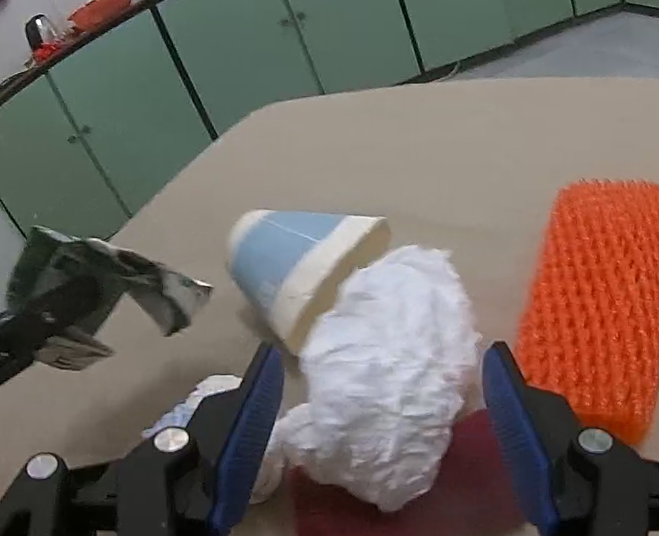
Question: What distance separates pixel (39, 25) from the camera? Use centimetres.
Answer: About 137.2 cm.

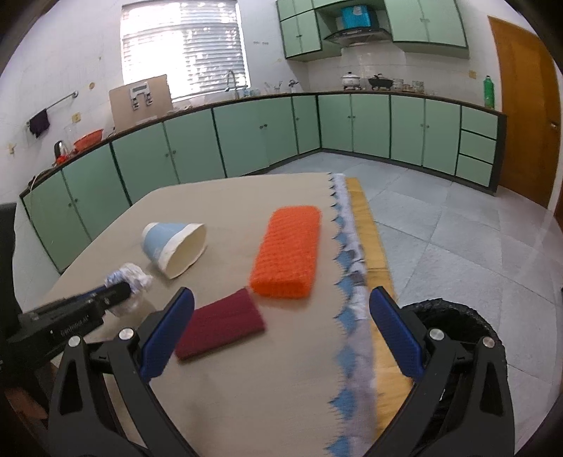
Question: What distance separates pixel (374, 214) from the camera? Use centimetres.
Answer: About 121.7 cm.

